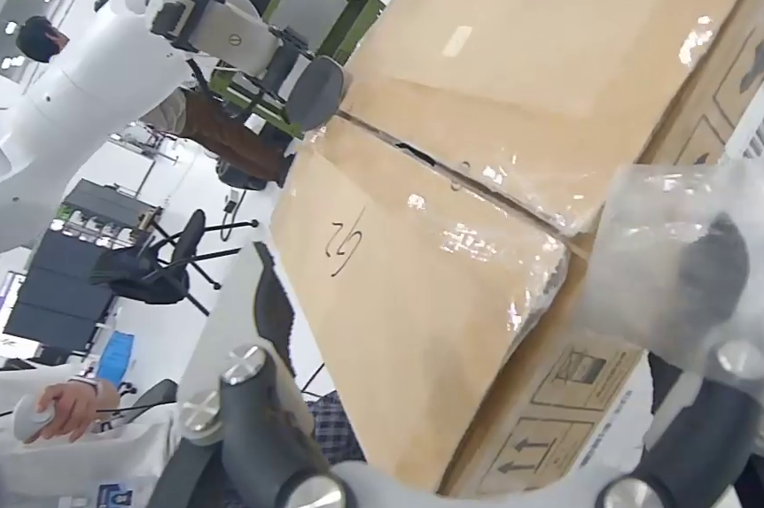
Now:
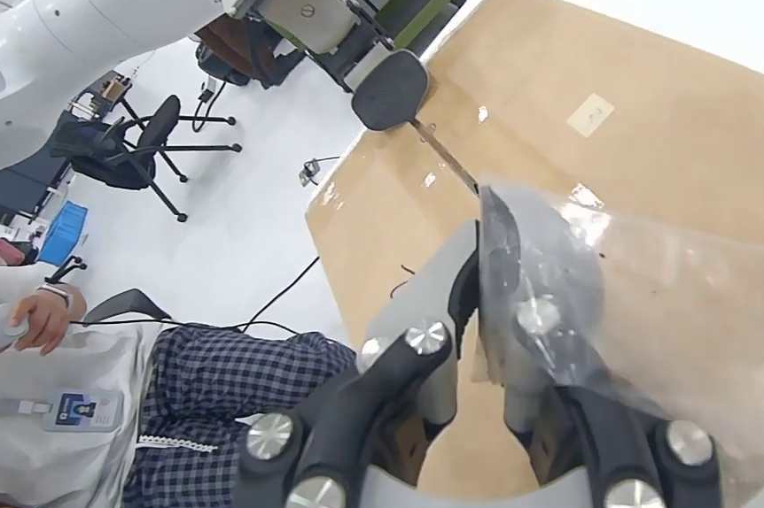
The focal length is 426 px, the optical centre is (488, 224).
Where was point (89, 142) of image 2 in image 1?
[126, 266]
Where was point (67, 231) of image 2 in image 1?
[116, 359]
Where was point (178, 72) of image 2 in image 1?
[204, 191]
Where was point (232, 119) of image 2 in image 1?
[255, 222]
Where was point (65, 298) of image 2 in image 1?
[93, 386]
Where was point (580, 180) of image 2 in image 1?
[448, 91]
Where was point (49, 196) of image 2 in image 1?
[98, 331]
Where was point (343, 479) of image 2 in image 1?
on the gripper
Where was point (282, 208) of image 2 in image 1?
hidden
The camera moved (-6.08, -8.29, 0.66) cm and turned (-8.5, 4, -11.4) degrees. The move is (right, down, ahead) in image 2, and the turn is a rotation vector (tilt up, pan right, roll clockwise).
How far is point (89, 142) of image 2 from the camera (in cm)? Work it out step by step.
Same point in image 1: (126, 266)
Lens distortion: too large to triangulate
Estimated depth ≈ 215.5 cm
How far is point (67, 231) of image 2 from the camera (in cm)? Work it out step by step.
Same point in image 1: (116, 359)
Lens distortion: too large to triangulate
Estimated depth ≈ 348.0 cm
